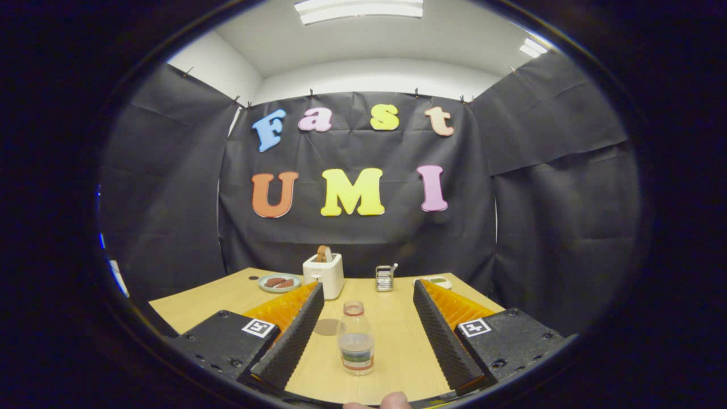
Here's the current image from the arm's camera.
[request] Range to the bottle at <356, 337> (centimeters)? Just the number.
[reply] 23.4
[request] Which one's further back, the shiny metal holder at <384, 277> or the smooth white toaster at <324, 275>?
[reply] shiny metal holder
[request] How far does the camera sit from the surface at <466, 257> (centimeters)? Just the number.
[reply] 95.0
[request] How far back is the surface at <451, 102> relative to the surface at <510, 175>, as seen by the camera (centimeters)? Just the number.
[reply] 27.2
